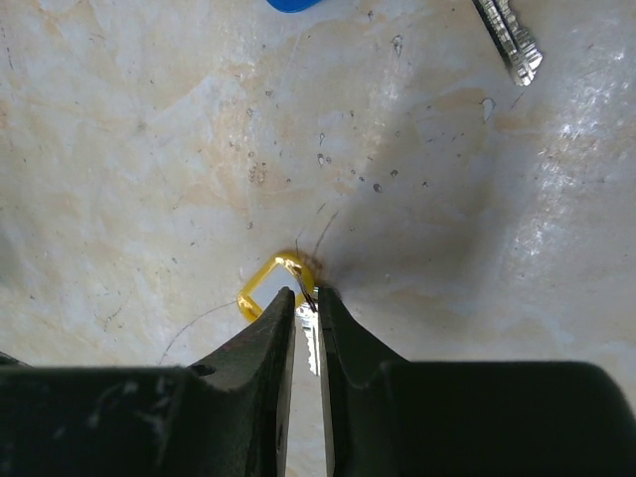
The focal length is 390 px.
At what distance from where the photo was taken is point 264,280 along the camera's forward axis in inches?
6.36

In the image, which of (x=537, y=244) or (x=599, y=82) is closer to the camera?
(x=599, y=82)

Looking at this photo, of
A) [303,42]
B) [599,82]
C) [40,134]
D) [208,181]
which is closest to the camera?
[599,82]

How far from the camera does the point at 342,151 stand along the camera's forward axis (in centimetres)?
12.6

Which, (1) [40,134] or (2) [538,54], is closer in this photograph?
(2) [538,54]

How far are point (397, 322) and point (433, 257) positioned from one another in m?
0.033

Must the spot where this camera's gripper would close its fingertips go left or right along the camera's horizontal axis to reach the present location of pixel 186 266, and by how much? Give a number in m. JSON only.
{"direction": "left", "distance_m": 0.057}

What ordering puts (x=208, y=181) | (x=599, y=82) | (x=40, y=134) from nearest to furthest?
(x=599, y=82) < (x=208, y=181) < (x=40, y=134)

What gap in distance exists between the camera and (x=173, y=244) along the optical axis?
17.7 cm

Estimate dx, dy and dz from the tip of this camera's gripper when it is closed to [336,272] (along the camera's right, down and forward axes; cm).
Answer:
(1.1, -0.8, 0.1)

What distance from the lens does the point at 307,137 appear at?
0.421 ft

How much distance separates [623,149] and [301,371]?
14.9 centimetres

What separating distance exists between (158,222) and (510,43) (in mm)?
148

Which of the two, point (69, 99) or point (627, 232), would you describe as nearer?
point (627, 232)

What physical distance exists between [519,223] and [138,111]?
14.0cm

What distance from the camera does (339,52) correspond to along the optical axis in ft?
0.369

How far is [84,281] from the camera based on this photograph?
218mm

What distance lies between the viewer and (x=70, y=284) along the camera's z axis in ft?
0.738

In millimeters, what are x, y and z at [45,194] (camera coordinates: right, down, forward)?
(-138, -24, 194)

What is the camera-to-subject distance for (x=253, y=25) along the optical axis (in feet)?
0.386

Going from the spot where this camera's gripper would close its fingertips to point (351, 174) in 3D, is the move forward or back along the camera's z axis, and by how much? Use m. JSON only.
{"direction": "back", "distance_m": 0.020}

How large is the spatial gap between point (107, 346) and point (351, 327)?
0.672 feet

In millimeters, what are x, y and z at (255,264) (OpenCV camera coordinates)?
(-26, 10, 163)

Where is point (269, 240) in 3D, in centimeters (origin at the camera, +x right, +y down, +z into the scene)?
(-1.9, 0.0, 15.5)

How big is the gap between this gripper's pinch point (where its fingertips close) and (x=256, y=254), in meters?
0.028

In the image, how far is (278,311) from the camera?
11.3cm
